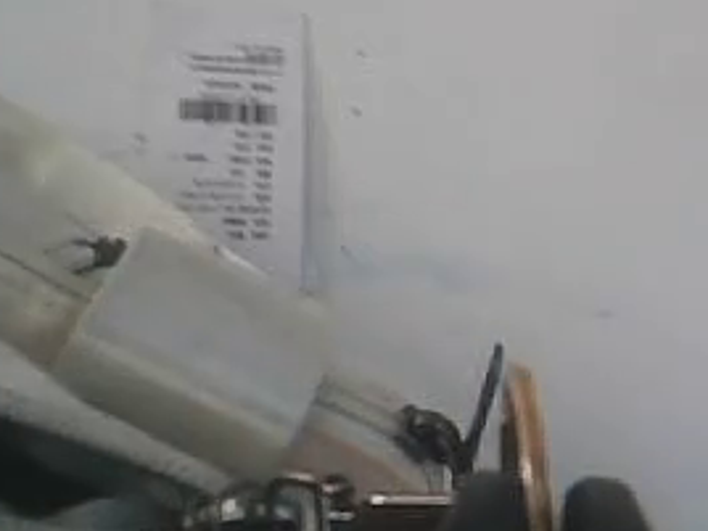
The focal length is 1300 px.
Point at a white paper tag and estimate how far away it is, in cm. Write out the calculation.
Position in the image: (220, 143)
Edge pixels: (139, 142), (305, 149)
Apparent size = √((305 − 139)² + (149 − 142)²) = 166 px
Actual size ≈ 5.1 cm
Depth = focal length × actual size / apparent size = 1300 × 5.1 / 166 = 39.9 cm
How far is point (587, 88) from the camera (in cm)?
46.5
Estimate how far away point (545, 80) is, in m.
0.461
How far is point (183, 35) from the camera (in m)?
0.431
